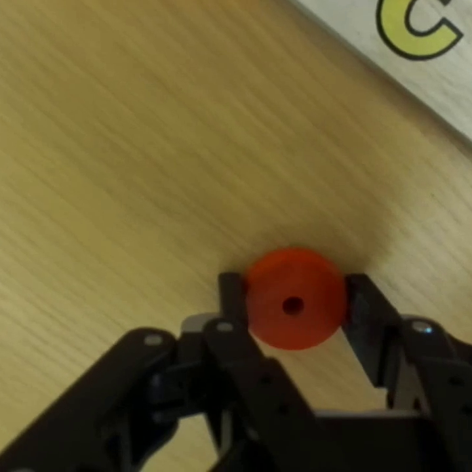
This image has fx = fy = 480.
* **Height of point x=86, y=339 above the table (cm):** 0
